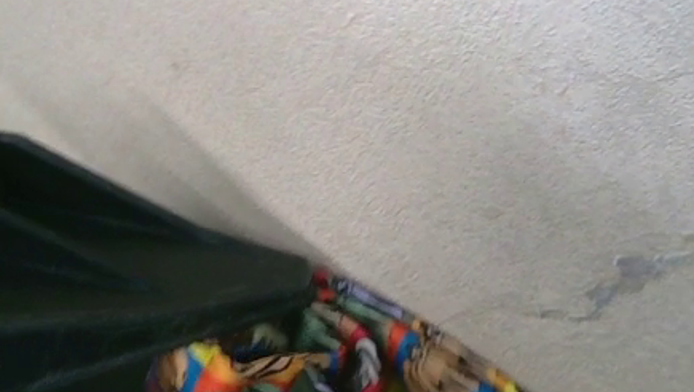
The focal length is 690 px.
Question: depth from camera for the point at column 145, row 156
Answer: The point at column 145, row 156 appears at a camera distance of 20.4 cm.

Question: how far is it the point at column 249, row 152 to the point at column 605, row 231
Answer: The actual distance between the point at column 249, row 152 and the point at column 605, row 231 is close to 9.0 cm.

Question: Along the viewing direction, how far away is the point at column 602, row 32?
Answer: The range from the camera to the point at column 602, row 32 is 11.7 cm.

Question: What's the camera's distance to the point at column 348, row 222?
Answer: From where the picture was taken, the point at column 348, row 222 is about 15.9 cm away.

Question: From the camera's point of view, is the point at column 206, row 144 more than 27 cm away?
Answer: no

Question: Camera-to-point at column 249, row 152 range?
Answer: The camera sees the point at column 249, row 152 at a depth of 17.6 cm.

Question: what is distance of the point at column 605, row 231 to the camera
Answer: Seen from the camera, the point at column 605, row 231 lies at a depth of 12.2 cm.

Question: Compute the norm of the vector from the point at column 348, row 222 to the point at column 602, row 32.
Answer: The direct distance between the point at column 348, row 222 and the point at column 602, row 32 works out to 6.8 cm.

